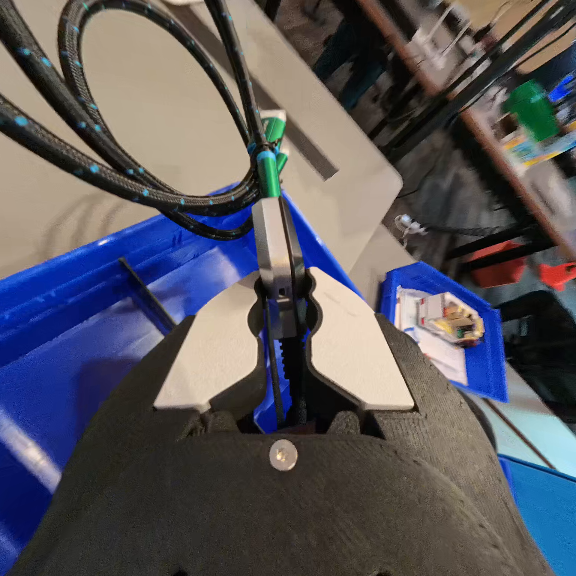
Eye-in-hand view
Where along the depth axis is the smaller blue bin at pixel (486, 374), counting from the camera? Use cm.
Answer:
about 54.9 cm
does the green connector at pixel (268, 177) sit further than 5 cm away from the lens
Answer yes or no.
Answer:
yes
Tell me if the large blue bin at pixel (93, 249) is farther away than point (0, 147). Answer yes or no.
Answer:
no
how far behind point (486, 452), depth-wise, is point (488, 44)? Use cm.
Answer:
about 142.2 cm
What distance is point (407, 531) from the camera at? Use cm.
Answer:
about 4.0 cm
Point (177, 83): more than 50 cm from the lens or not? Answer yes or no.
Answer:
no
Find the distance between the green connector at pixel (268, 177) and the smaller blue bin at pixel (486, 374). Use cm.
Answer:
about 68.2 cm
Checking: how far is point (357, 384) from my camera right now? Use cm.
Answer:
about 6.8 cm
